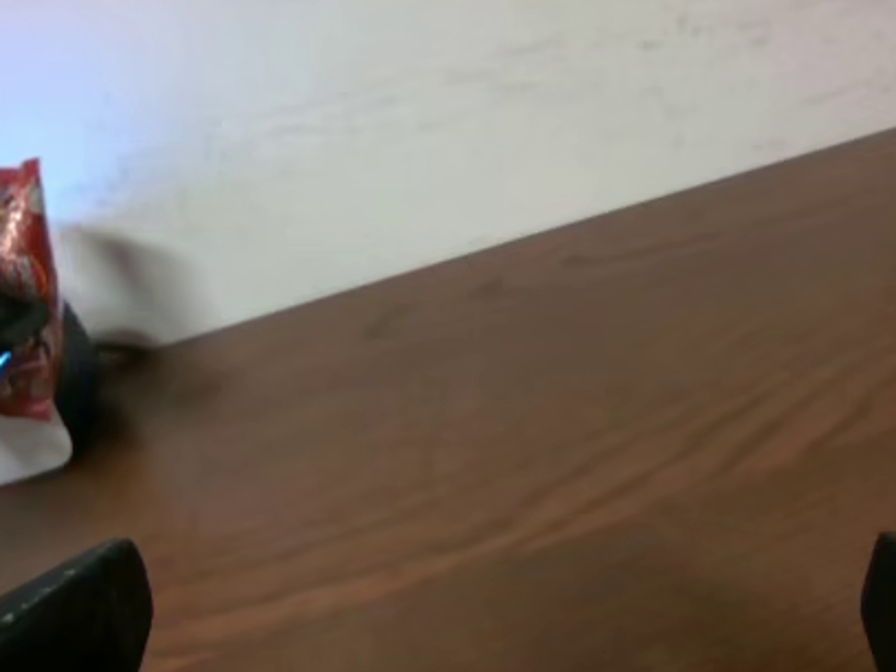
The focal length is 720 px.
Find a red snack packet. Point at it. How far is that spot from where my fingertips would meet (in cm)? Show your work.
Where the fingertips would meet: pixel (495, 605), depth ≈ 9.5 cm
Red snack packet: pixel (16, 394), depth ≈ 42.8 cm
Forward = object depth − fingertip depth = 42.8 − 9.5 = 33.3 cm
Right of the fingertips ≈ -29.1 cm
Down from the fingertips ≈ -0.4 cm
Total distance = √(forward² + right² + down²) = √(33.3² + (-29.1)² + (-0.4)²) = 44.2 cm
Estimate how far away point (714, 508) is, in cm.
31.0
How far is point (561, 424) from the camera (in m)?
0.384
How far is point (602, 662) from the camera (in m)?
0.261
